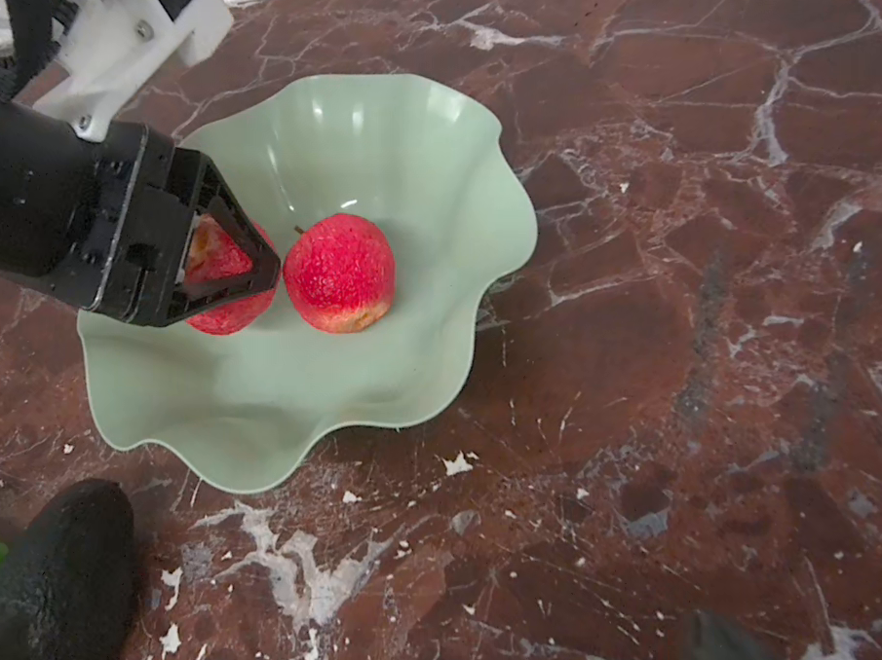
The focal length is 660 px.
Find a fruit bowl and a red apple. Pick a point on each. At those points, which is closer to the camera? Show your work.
Fruit bowl: at (381, 148), depth ~ 37.0 cm
Red apple: at (342, 270), depth ~ 31.1 cm
Depths: 31.1 < 37.0
Answer: red apple
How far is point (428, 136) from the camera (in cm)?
34.8
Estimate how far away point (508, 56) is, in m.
0.443
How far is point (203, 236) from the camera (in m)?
0.291
